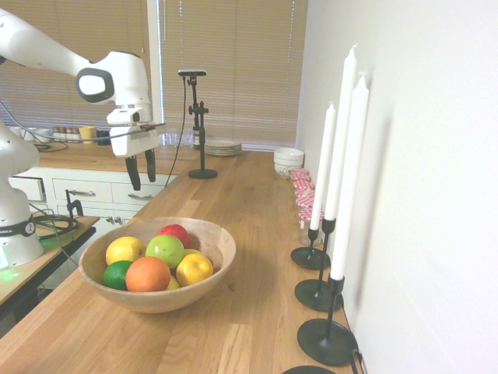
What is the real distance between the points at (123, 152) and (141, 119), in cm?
10.0
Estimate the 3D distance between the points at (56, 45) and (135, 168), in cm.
40.3
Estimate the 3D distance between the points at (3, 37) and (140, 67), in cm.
33.5
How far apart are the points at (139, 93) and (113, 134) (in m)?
0.128
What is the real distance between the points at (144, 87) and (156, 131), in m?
0.151
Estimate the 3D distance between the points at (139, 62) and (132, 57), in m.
0.020
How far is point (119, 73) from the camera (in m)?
0.752
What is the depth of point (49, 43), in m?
0.808
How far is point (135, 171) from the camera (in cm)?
80.3
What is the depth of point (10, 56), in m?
0.773
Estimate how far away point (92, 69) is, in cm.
75.4
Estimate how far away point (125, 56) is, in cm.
74.8
